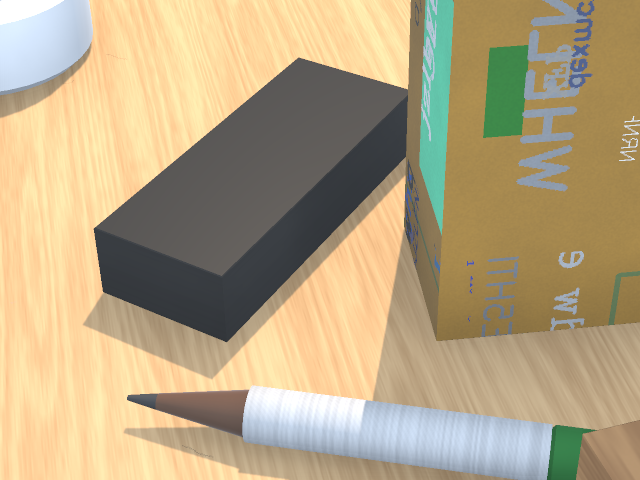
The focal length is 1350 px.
Checking: how far is the block at (253,198) from my camera right now? (Unit: cm)

40.7cm

How far does the marker at (382,431) lie from the point of view of this shot? (Unit: cm)

34.5cm

How far is it from the point at (550,189) over to the block at (253,198)? (Unit: cm)

9.4cm

